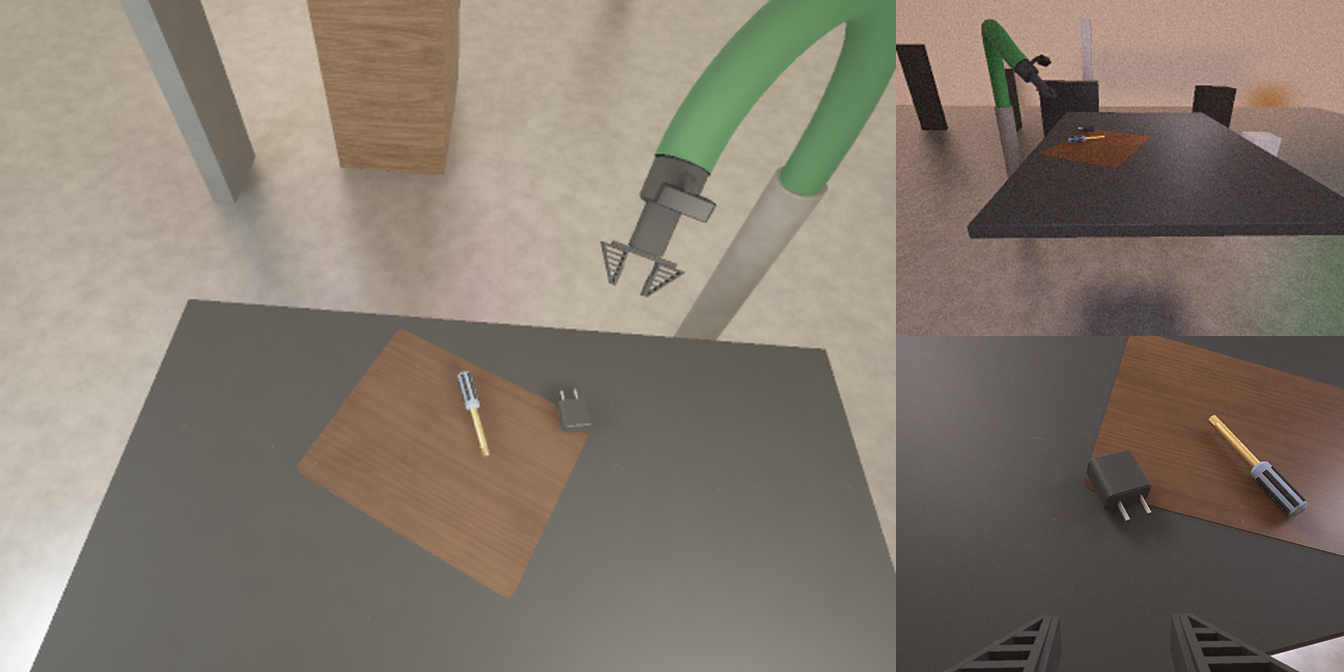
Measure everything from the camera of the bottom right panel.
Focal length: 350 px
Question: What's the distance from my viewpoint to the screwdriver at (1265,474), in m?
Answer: It's about 0.313 m away.

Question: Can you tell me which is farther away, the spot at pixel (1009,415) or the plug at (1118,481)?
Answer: The spot at pixel (1009,415) is the farther one.

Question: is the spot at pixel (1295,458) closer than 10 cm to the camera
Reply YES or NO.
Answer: NO

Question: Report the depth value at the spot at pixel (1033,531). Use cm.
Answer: The spot at pixel (1033,531) sits about 26.1 cm away.

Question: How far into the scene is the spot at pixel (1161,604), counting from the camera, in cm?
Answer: 24.8 cm or so.

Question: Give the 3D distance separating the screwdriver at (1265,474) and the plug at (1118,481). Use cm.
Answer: About 13.8 cm apart.

